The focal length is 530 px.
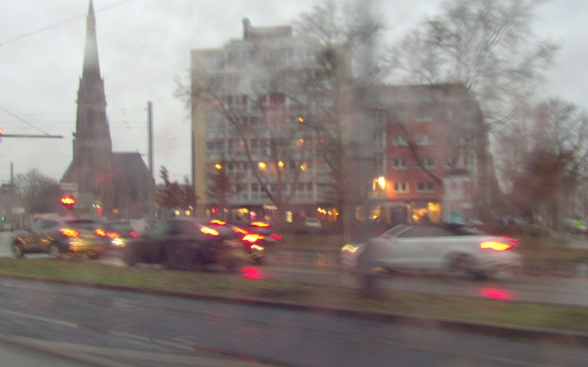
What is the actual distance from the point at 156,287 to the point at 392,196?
5915cm

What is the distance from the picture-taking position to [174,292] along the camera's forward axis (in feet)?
32.2

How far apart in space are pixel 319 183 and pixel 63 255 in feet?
168

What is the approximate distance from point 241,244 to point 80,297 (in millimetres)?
5398

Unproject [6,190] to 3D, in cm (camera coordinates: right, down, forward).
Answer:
(-3675, 76, 6479)

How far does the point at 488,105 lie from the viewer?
39260mm

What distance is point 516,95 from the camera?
45.8 m

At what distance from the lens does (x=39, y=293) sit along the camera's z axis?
34.2 feet

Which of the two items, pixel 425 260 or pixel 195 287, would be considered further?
pixel 425 260

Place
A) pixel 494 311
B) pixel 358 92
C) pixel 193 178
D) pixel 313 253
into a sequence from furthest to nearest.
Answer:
pixel 193 178 → pixel 313 253 → pixel 358 92 → pixel 494 311

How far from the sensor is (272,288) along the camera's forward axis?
412 inches

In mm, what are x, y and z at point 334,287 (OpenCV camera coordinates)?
(790, 2036, 10832)

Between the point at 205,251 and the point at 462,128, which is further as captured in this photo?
the point at 462,128

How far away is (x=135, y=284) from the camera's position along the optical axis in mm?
10843

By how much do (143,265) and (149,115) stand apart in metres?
27.3

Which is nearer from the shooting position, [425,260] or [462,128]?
[425,260]

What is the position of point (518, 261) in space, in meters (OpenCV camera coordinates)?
(5.40, 1.87, 13.65)

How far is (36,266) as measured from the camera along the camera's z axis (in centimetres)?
1576

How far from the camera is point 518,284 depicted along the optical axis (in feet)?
40.3

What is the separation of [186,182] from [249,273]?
134 feet

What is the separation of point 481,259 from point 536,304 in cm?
467

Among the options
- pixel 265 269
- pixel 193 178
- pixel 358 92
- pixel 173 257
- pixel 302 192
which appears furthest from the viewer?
pixel 302 192

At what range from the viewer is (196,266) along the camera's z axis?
13741mm
